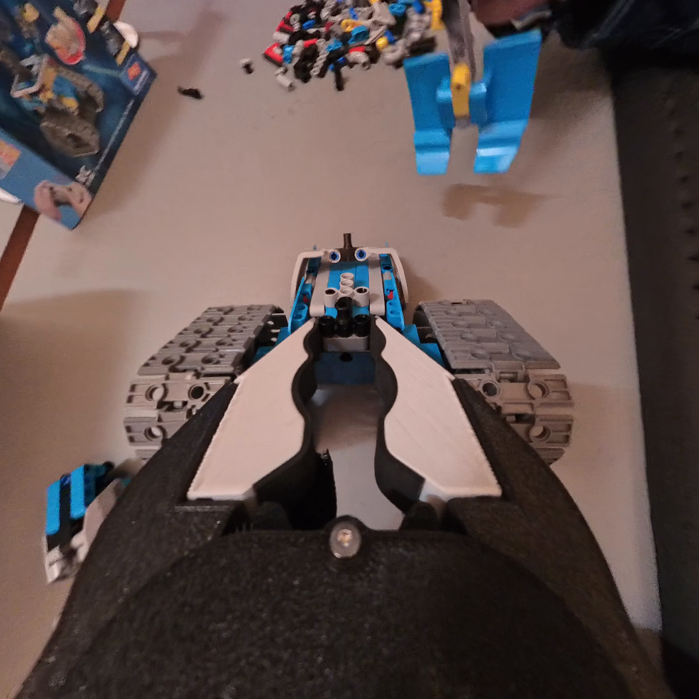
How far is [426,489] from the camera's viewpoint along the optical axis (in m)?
0.065

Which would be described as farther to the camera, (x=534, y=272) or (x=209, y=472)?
(x=534, y=272)

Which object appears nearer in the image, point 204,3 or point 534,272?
point 534,272

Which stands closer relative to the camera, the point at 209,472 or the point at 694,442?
the point at 209,472

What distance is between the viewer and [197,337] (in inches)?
5.20

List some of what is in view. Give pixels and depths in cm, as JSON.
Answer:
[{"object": "beige table", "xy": [226, 226], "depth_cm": 25.4}, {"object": "tracked brick vehicle", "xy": [488, 340], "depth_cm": 11.6}]

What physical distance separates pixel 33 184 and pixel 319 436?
0.296 meters

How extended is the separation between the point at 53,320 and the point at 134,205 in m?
0.119

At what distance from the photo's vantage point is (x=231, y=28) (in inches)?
12.09

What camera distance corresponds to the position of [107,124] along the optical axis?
26.8 cm

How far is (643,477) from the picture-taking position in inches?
7.49

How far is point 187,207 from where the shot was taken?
26.0 cm

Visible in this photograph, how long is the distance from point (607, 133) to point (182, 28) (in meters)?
0.431

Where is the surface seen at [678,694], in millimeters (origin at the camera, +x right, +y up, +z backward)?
(178, -186, -159)

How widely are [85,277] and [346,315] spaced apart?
0.846 feet

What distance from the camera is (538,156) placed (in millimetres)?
250

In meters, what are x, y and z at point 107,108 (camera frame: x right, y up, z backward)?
(-0.219, 0.218, -0.265)

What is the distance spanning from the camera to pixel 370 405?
0.212m
